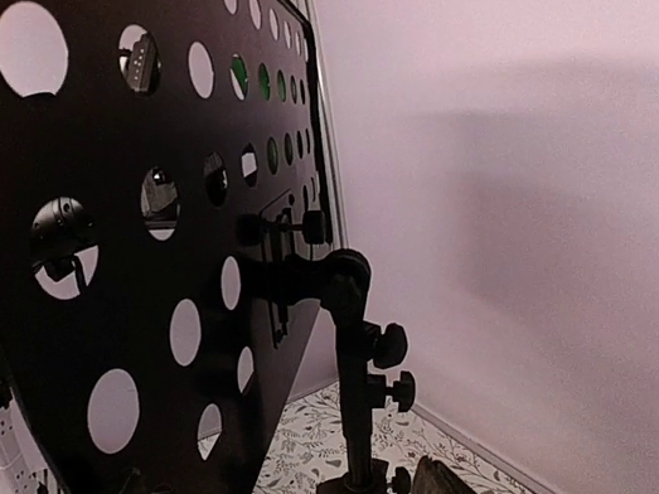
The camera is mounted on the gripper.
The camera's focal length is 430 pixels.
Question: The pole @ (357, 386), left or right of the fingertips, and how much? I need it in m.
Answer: Right: 0.053 metres.

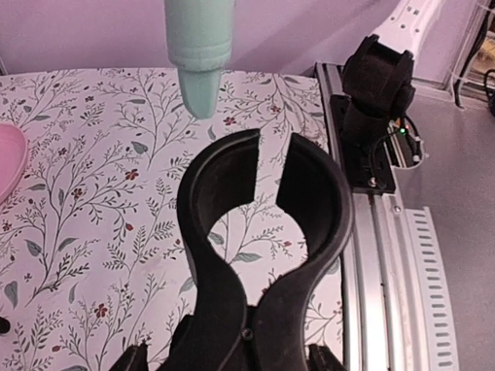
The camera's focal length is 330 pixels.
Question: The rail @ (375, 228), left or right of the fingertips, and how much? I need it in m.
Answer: Right: 0.176 metres.

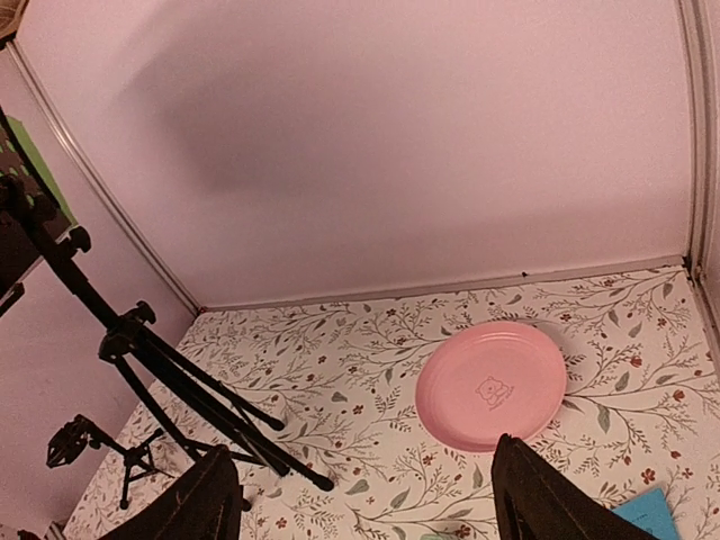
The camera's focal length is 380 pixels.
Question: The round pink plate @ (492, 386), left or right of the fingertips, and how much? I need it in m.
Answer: Right: 0.169 metres.

